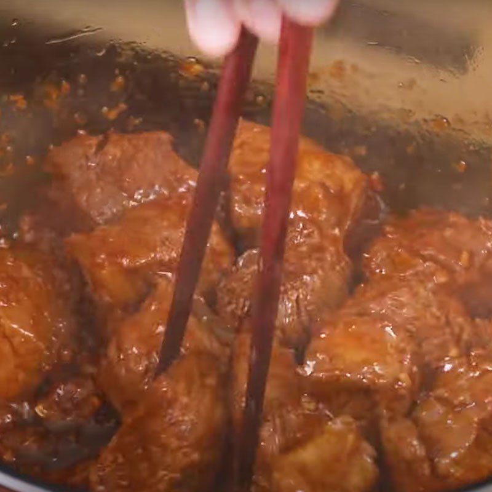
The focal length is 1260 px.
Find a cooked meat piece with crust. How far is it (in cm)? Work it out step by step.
Pixel: (144, 252)
Edge pixels: (80, 263), (222, 236)
Size in pixels = √((222 − 80)² + (263 − 236)²) = 145 px
Actual size ≈ 5.3 cm
Distance = focal length × actual size ÷ size in pixels = 1260 × 5.3 ÷ 145 = 46.1 cm
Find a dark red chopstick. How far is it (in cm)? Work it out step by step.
Pixel: (209, 191)
Edge pixels: (162, 371), (246, 31)
Size in pixels = √((246 − 162)² + (371 − 31)²) = 350 px
Actual size ≈ 9.7 cm
Distance = focal length × actual size ÷ size in pixels = 1260 × 9.7 ÷ 350 = 34.9 cm
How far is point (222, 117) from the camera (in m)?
0.335
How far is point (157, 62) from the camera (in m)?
0.540
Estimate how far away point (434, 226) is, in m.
0.491
